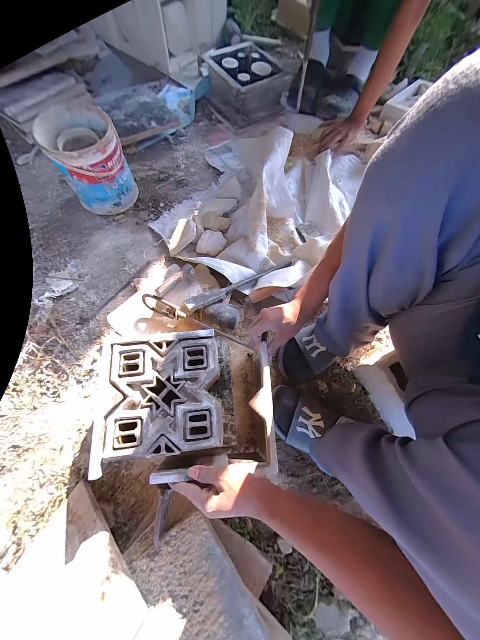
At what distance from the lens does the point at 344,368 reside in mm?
531

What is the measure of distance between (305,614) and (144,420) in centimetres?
44.2

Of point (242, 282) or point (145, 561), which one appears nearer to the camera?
point (145, 561)

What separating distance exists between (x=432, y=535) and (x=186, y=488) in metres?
0.325

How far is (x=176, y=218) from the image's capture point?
671 millimetres

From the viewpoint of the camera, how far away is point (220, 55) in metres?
0.748

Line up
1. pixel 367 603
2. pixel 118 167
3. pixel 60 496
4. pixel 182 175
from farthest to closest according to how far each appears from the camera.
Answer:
1. pixel 182 175
2. pixel 118 167
3. pixel 60 496
4. pixel 367 603

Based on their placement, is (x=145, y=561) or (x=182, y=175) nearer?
(x=145, y=561)

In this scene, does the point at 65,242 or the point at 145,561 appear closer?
the point at 145,561

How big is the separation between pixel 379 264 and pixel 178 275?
1.355ft

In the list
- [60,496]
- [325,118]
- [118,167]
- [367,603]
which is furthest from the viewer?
[325,118]

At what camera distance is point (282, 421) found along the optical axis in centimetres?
48.6

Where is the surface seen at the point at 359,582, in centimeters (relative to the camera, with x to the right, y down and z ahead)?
(12.5, 27.6, 22.6)

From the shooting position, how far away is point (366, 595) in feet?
0.714

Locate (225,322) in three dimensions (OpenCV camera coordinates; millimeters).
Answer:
(-36, 6, 522)

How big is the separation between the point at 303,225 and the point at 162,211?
448 mm

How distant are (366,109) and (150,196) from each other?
32.92 inches

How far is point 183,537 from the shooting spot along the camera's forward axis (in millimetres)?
373

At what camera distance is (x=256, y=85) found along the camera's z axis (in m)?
0.727

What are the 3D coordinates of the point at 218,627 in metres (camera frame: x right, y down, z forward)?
(-0.033, 0.479, 0.334)

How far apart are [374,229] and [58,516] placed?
69.4 cm

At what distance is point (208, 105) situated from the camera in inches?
31.59

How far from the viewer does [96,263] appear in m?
0.614
